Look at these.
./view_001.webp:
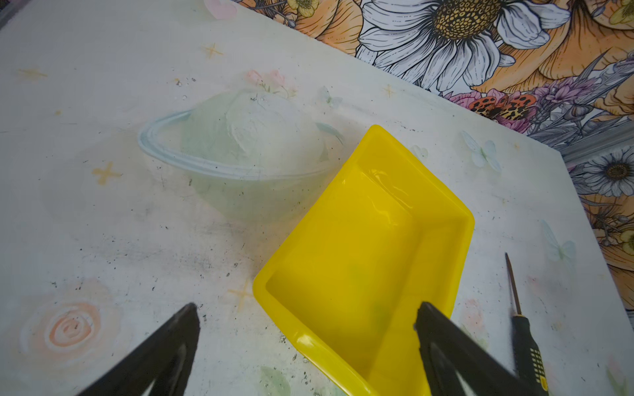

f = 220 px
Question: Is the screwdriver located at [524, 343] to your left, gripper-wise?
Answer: No.

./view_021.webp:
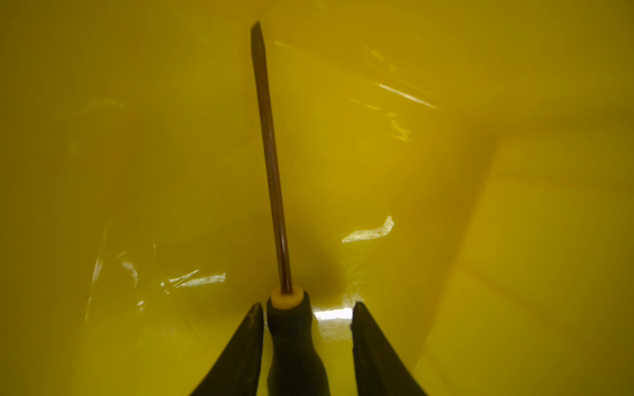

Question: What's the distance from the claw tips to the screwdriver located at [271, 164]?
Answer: 6.3 centimetres.

